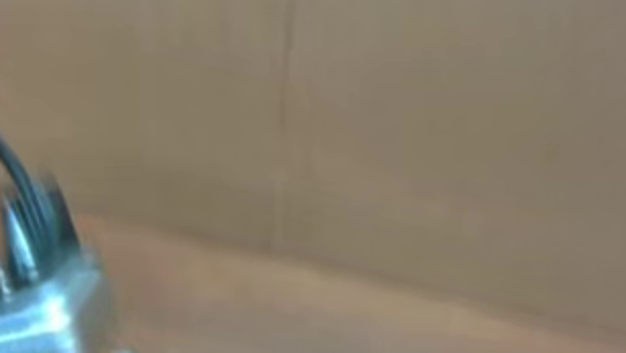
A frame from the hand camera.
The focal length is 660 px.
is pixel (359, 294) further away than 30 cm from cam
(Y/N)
Y
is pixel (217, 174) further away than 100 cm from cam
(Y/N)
N
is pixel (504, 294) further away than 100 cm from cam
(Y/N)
N
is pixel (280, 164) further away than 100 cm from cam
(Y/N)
N
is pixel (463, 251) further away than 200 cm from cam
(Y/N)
N
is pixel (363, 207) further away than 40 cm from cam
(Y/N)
Y
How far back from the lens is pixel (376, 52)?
Close to 57.1 cm.
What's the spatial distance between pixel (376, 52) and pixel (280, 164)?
Roughly 16.4 cm.
